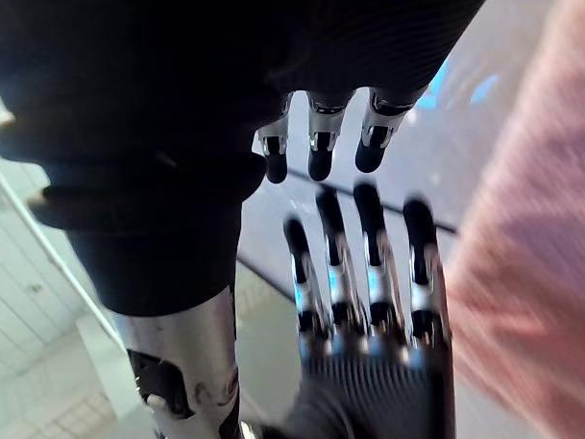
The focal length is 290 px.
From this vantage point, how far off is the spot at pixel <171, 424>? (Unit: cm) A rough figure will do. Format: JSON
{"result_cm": 7}
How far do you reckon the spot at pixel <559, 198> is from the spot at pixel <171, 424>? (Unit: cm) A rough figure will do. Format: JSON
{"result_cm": 20}
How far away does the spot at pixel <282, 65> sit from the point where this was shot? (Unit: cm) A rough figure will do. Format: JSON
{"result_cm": 6}
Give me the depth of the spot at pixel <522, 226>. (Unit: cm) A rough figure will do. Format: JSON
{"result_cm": 17}
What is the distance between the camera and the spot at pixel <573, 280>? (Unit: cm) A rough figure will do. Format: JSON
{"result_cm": 17}
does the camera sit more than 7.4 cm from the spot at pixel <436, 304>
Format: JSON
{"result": true}
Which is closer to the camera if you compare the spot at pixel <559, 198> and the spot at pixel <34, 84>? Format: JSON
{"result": "spot at pixel <34, 84>"}
